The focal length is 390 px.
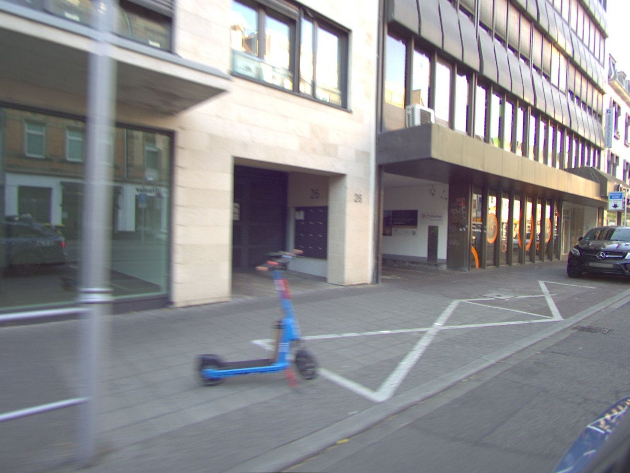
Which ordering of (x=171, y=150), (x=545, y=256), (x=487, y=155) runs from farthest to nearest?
1. (x=545, y=256)
2. (x=487, y=155)
3. (x=171, y=150)

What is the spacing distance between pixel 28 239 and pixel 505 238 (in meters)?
17.0

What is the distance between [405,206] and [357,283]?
6.85m

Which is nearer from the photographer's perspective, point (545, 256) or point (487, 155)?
point (487, 155)

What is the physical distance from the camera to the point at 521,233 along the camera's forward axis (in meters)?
17.2

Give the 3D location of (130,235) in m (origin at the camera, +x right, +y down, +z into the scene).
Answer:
(-4.31, -0.01, 8.83)

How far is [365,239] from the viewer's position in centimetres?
988

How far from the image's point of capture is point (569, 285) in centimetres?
1128

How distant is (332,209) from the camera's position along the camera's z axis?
9685mm

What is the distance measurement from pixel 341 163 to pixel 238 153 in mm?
2838

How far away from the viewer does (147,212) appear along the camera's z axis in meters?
8.10

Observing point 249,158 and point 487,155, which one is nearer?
point 249,158

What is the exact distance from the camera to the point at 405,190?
1556cm

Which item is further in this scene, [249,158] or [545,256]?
[545,256]

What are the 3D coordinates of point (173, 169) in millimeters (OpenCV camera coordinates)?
(-2369, -1076, 6354)

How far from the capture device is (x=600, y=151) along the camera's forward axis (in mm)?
25593

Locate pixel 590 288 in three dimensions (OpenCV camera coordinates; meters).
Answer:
(7.16, 1.30, 10.80)

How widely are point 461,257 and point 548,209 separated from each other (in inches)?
322

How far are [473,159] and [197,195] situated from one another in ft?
23.8

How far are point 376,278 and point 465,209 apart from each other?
6.25 m

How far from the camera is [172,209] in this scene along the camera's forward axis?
6.40 m

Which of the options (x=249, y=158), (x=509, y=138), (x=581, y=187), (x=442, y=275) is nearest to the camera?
(x=249, y=158)

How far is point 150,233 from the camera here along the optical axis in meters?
8.01
